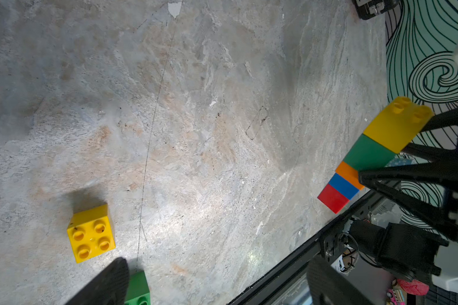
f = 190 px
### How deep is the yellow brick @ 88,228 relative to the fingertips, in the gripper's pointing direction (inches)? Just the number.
2.5

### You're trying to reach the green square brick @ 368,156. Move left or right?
right

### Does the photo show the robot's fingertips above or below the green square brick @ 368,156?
below

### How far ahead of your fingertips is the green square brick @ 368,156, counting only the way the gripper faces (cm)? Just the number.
11.2

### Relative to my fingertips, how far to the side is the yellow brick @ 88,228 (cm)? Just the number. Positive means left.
+11.6

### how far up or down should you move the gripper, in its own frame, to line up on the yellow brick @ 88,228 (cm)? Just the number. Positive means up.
-4.5

